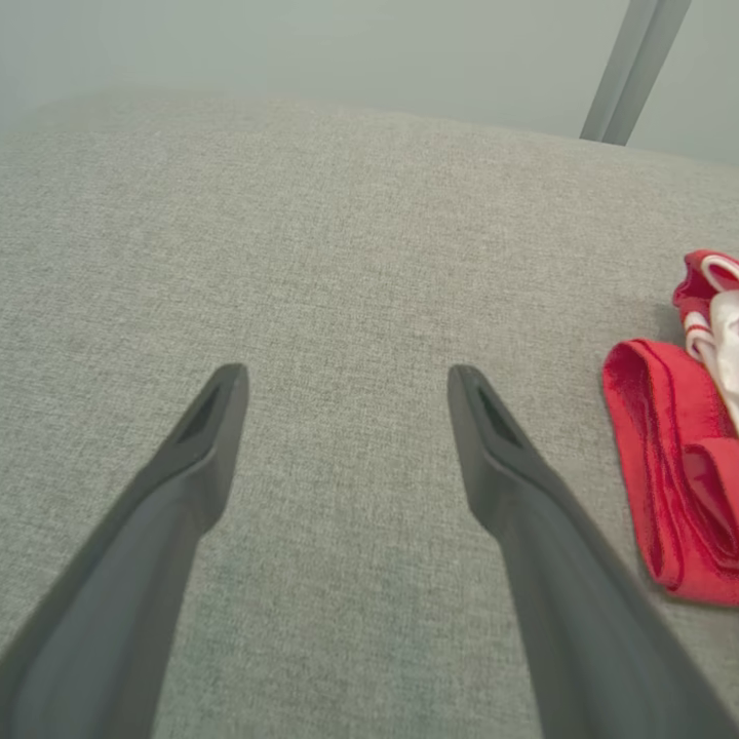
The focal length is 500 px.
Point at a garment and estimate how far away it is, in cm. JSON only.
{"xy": [690, 483], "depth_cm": 14.7}
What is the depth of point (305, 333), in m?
0.202
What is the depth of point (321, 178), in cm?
29.4
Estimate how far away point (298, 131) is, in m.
0.348
